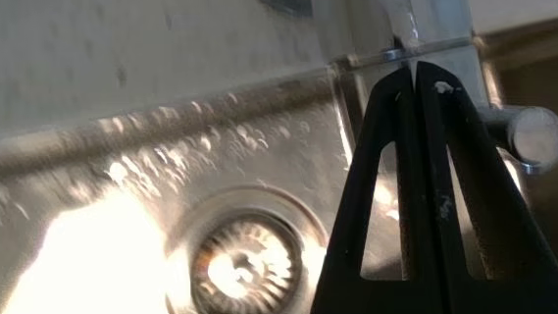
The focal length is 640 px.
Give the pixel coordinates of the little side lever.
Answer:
(534, 137)

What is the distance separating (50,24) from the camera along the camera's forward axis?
24.5 centimetres

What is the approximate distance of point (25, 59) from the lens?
0.791ft

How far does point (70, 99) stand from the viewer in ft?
0.791

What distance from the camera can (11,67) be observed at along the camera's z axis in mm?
240
